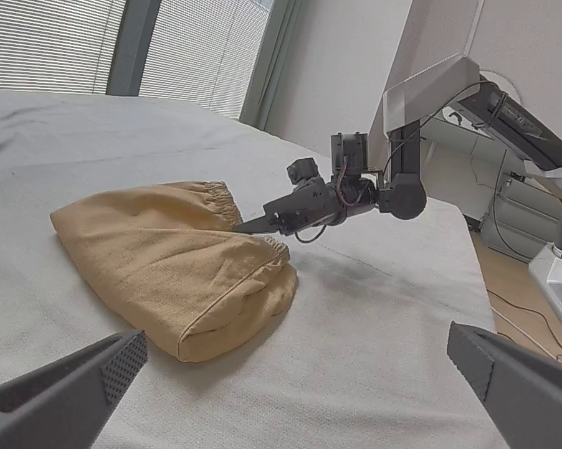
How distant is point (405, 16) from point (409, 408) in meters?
2.19

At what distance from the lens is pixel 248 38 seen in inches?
75.52

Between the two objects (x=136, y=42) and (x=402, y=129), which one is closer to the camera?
(x=402, y=129)

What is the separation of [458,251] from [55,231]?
813 mm

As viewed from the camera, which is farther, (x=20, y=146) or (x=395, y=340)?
(x=20, y=146)

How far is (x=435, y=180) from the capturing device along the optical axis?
264.9 cm

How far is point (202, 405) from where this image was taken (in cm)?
24.1

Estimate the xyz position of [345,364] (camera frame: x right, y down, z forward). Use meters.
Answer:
(0.065, 0.147, 0.325)

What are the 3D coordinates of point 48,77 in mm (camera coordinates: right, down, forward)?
(-940, -551, 1034)

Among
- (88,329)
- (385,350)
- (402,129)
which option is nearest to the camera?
(88,329)

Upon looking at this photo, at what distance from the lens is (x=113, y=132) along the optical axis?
29.80 inches

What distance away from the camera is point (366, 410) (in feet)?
0.90

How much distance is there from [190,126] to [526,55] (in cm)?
273.3

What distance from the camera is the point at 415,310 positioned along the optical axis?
447 millimetres

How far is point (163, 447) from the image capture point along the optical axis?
7.82 inches

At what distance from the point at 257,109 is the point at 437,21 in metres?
1.75

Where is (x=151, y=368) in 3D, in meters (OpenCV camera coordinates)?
(-0.107, 0.123, 0.253)

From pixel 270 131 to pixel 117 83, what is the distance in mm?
1202

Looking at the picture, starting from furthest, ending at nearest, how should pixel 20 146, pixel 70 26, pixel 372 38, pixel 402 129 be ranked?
pixel 372 38 > pixel 70 26 > pixel 20 146 > pixel 402 129

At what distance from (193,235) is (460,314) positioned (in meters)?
0.42

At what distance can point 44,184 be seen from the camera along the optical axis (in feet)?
1.40

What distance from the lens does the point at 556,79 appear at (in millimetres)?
1965

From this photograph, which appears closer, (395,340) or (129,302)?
(129,302)
